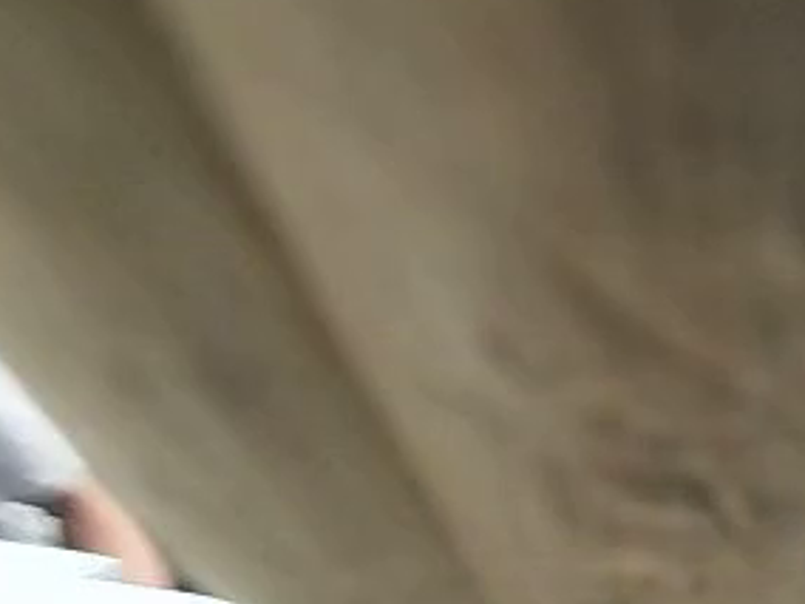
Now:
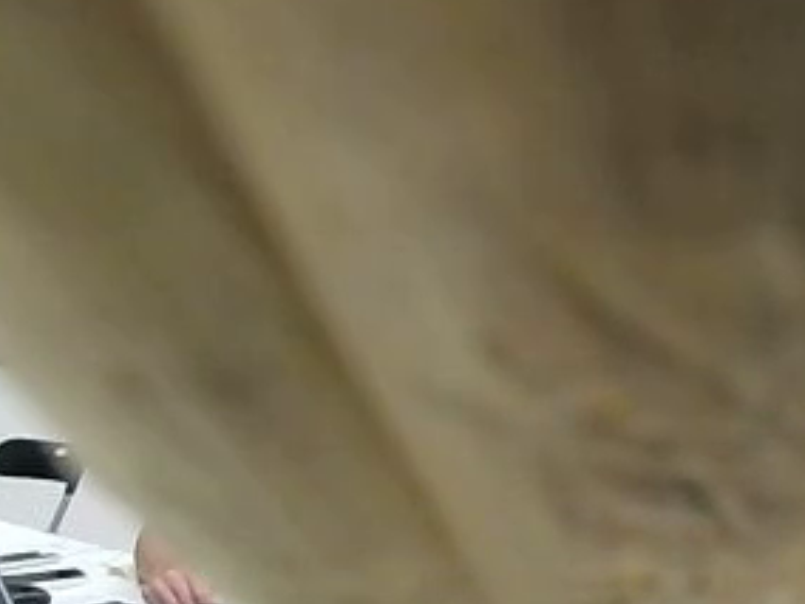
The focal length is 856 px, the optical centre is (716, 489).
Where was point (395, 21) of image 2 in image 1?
moved
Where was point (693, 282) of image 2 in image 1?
moved
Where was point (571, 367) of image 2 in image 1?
moved
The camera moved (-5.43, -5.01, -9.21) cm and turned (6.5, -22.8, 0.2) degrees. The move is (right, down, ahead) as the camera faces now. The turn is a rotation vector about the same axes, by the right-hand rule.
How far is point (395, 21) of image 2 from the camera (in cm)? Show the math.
In image 1: it moved, so can't triangulate
Estimated depth ≈ 3.2 cm
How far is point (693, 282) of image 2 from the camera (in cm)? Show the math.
In image 1: it moved, so can't triangulate
Estimated depth ≈ 3.7 cm
